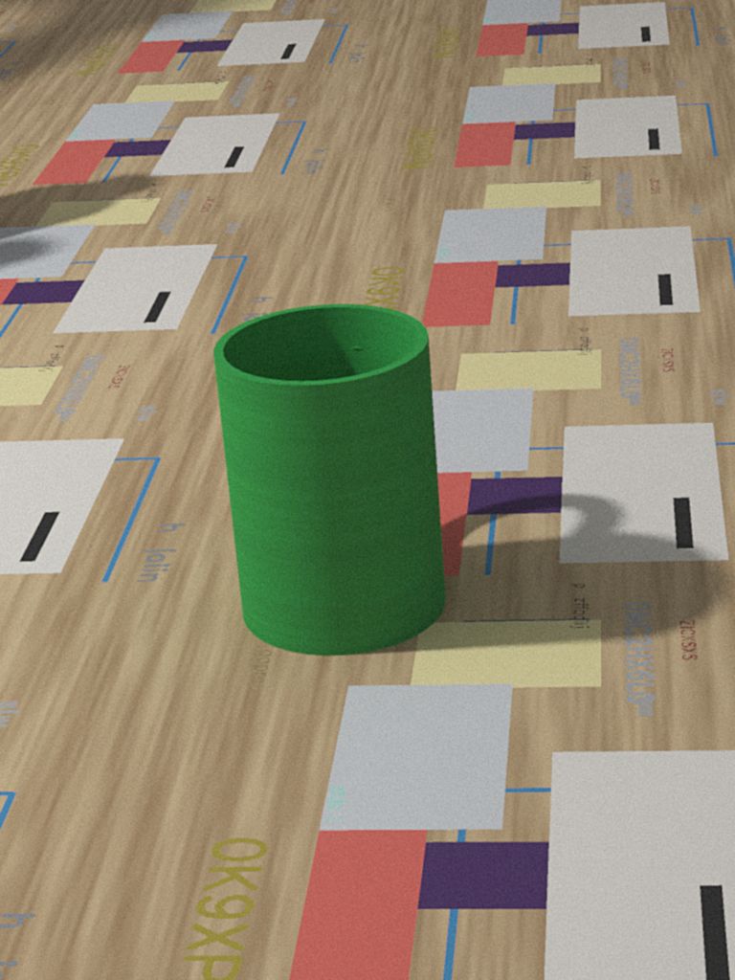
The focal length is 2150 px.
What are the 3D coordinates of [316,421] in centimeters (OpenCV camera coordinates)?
(-1.5, -2.0, 63.0)

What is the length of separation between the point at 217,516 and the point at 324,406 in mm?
142

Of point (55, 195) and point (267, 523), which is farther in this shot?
point (55, 195)

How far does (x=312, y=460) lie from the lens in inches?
25.03

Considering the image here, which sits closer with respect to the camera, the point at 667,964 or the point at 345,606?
the point at 667,964

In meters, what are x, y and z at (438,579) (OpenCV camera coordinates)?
(0.023, 0.028, 0.678)

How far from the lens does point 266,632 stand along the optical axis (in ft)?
2.206

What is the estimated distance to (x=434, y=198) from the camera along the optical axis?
1.066 metres

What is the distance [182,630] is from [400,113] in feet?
1.929

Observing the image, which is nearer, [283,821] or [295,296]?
[283,821]

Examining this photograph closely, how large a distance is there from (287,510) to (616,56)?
71.5 centimetres

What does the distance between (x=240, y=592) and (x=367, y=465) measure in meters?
0.073

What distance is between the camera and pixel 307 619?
26.01 inches

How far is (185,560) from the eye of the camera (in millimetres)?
730

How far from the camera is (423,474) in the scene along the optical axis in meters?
0.656

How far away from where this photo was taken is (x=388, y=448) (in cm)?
64.0

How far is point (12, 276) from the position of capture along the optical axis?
1.008 meters
